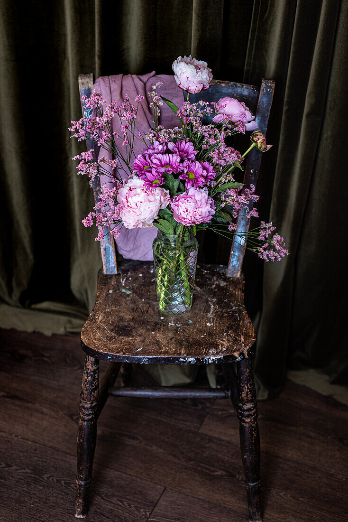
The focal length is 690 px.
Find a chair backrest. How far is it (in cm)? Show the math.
Position in the image: (251, 167)
Opposite edges: (105, 272), (266, 79)
Span in pixels = sqrt((266 - 105)^2 + (272 - 79)^2) = 251 px
True span: about 58.0 cm
Depth = focal length * true span / span in pixels = 690 * 58.0 / 251 = 159.4 cm
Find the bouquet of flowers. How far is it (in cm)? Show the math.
Position in the image: (174, 179)
Opposite edges: (153, 85), (188, 308)
Span in pixels = sqrt((188 - 153)^2 + (308 - 85)^2) = 226 px
True span: about 47.0 cm
Depth = focal length * true span / span in pixels = 690 * 47.0 / 226 = 143.5 cm
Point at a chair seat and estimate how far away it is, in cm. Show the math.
Position in the image: (167, 335)
Opposite edges: (87, 319), (250, 321)
Span in pixels = sqrt((250 - 87)^2 + (321 - 319)^2) = 163 px
True span: about 35.7 cm
Depth = focal length * true span / span in pixels = 690 * 35.7 / 163 = 151.1 cm
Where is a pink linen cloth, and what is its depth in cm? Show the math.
Position in the image: (143, 123)
Opposite edges: (134, 259), (141, 76)
Span in pixels = sqrt((141 - 134)^2 + (259 - 76)^2) = 183 px
True span: about 42.3 cm
Depth = focal length * true span / span in pixels = 690 * 42.3 / 183 = 159.5 cm
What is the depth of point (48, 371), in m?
2.03
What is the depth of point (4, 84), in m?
1.91
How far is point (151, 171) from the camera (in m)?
1.35
